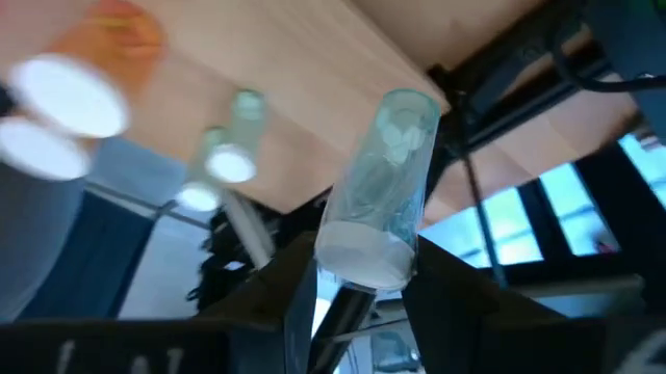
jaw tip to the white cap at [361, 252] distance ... 0.023 m
